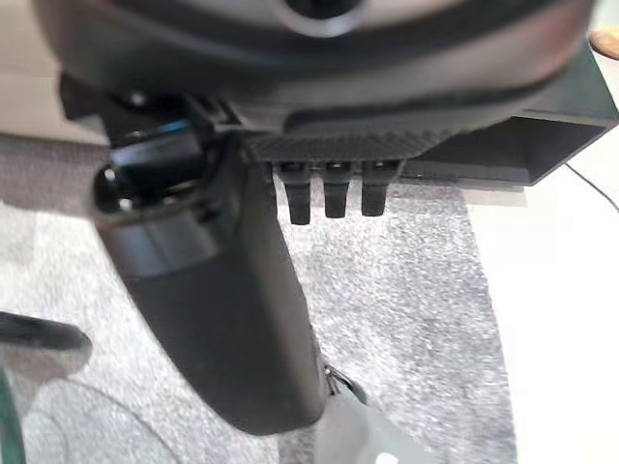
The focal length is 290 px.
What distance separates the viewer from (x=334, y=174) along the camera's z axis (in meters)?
0.14

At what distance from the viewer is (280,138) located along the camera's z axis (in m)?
0.07

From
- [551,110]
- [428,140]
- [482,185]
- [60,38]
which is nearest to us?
[60,38]

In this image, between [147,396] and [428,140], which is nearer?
[428,140]

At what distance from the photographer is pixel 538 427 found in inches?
18.22

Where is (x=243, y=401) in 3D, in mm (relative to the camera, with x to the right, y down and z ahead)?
(-16, 41, 75)

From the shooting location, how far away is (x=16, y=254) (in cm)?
52.0

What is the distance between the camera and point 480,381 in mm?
483

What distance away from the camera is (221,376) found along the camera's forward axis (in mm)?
69

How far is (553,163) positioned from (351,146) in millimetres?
653

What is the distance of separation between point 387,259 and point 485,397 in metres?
0.27

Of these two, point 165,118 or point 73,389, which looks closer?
point 165,118

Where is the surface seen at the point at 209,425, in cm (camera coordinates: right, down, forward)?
(-14.2, 27.4, 43.9)

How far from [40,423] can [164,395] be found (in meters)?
0.18

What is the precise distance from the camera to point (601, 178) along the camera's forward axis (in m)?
0.66

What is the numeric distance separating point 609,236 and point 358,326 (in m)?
0.57

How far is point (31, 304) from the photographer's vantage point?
489 mm

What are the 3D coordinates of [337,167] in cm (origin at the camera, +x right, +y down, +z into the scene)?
(1.4, -3.2, 12.8)

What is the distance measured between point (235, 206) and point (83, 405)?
1.827ft

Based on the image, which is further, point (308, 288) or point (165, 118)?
point (308, 288)

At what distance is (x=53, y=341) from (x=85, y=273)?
13.7 cm

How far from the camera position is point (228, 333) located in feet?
0.21

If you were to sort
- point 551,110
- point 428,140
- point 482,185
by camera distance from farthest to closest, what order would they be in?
point 482,185
point 551,110
point 428,140
